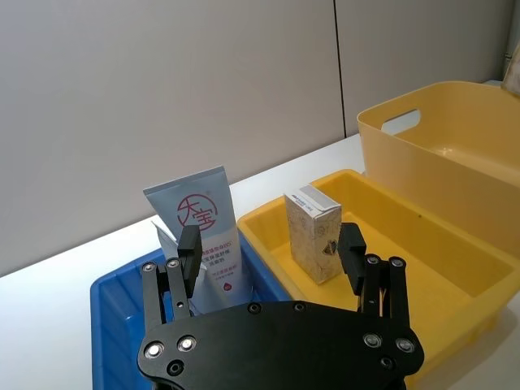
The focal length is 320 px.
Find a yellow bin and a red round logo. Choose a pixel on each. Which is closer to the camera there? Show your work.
Yellow bin: at (453, 164), depth ≈ 32.4 cm
Red round logo: at (197, 209), depth ≈ 26.1 cm
Depths: 26.1 < 32.4
Closer: red round logo
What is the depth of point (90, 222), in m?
0.522
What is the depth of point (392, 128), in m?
0.702
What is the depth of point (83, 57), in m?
0.415
